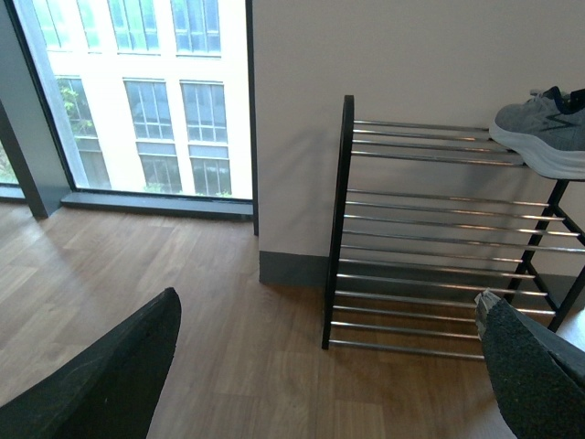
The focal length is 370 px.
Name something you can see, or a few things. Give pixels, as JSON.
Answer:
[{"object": "rack", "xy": [346, 220]}]

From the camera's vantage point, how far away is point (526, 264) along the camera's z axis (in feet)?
2.738

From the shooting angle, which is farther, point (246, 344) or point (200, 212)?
point (200, 212)

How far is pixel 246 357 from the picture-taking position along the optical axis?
81.2 centimetres

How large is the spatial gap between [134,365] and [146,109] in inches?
55.34

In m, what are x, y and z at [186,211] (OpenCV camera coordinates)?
(-0.373, -0.042, 1.296)

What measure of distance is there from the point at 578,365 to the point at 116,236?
50.62 inches

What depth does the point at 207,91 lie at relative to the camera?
1248 millimetres

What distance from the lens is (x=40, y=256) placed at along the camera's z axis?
3.616 ft

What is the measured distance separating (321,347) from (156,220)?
0.756 m

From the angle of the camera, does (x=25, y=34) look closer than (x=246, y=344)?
No

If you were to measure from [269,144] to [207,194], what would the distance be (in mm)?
745

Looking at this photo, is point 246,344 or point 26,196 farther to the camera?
point 26,196

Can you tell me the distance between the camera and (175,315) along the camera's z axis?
0.093 m

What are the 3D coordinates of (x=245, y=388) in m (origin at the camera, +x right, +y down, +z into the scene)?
(-0.096, 0.339, 0.748)

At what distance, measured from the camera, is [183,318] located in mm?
905

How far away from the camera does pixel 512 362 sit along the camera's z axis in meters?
0.081

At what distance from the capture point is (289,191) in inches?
32.10
